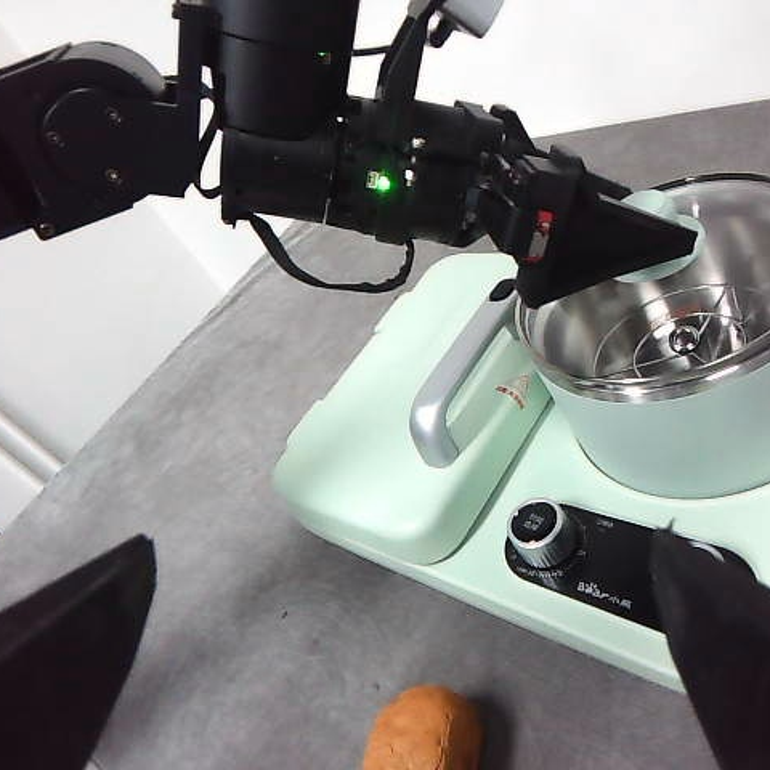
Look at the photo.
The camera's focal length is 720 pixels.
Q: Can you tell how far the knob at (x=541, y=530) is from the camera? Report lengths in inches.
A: 15.5 inches.
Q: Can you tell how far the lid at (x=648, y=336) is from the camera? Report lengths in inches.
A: 15.6 inches.
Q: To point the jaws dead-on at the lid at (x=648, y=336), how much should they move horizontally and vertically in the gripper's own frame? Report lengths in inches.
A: Right by 5.3 inches, down by 1.9 inches.
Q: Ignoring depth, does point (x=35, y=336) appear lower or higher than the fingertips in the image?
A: Higher.
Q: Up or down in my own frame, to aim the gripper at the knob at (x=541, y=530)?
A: Down.
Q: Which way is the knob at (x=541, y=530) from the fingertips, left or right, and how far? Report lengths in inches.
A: Right by 3.0 inches.
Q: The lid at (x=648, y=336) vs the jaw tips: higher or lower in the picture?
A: Higher.
